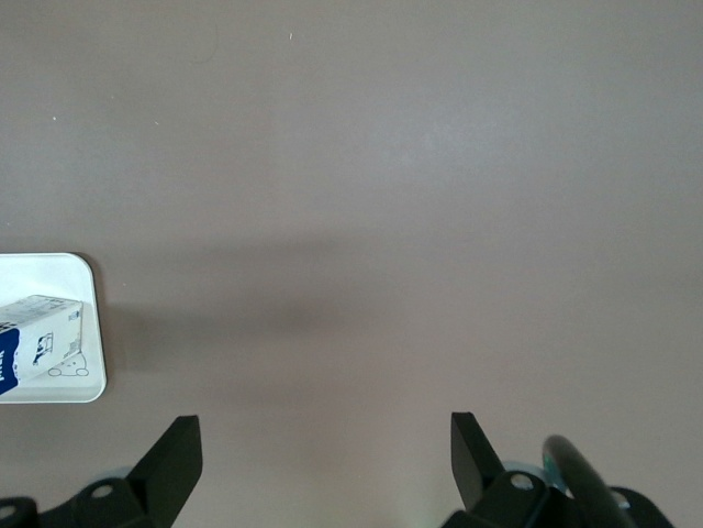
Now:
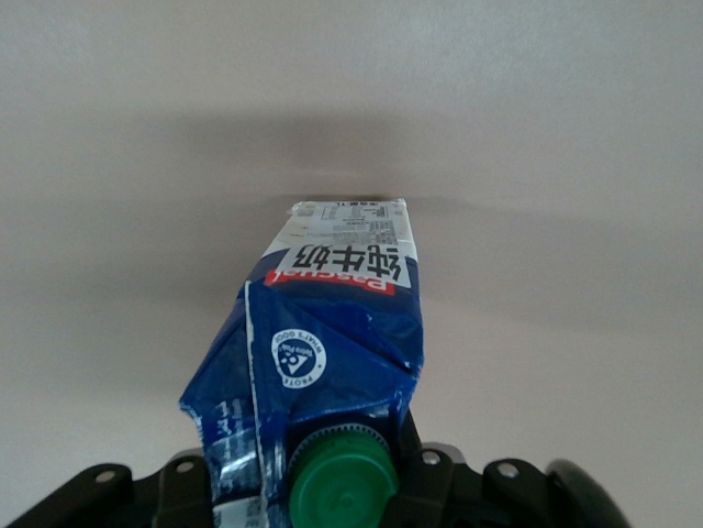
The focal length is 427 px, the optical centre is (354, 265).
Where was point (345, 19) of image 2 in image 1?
[368, 160]
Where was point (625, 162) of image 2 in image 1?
[523, 215]
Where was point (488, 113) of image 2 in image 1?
[446, 198]
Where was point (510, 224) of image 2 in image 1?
[469, 256]
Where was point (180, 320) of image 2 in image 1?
[278, 338]
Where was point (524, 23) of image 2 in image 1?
[457, 154]
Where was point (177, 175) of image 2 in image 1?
[279, 248]
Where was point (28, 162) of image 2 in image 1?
[193, 249]
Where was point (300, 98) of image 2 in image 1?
[347, 200]
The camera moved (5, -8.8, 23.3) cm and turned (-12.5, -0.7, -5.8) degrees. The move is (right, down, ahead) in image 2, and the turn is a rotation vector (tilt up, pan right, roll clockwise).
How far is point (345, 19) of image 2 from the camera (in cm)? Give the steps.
In image 1: (368, 160)
Lens distortion: small
With the camera's turn undone = (368, 160) rotated by (12.5, 0.7, 5.8) degrees = (391, 56)
Disparity in x = 391 - 345 = 46 px
Pixels from centre = 391 - 354 = 37 px
Depth = (focal length * move right - pixels from centre * move ahead) / disparity = (427 * 5 - 37 * 23.3) / 46 = (2135 - 862.1) / 46 = 1272.9 / 46 = 27.7 cm
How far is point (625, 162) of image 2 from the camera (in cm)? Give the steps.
In image 1: (523, 215)
Lens distortion: small
With the camera's turn undone = (523, 215) rotated by (12.5, 0.7, 5.8) degrees = (546, 135)
Disparity in x = 546 - 625 = -79 px
Pixels from centre = 546 - 354 = 192 px
Depth = (focal length * move right - pixels from centre * move ahead) / disparity = (427 * 5 - 192 * 23.3) / (-79) = (2135 - 4473.6) / (-79) = -2338.6 / (-79) = 29.6 cm
